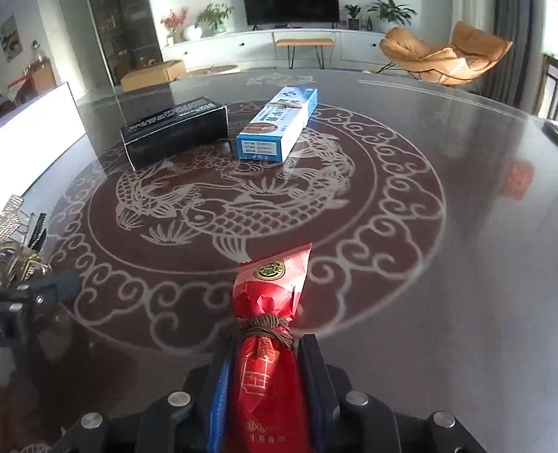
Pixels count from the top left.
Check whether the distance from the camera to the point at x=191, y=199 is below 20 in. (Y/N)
Y
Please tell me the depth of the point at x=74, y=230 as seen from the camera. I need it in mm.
198 mm
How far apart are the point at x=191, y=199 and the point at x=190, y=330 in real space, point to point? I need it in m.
0.107 m
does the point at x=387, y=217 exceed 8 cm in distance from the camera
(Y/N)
Y
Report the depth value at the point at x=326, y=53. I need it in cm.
222.4 cm
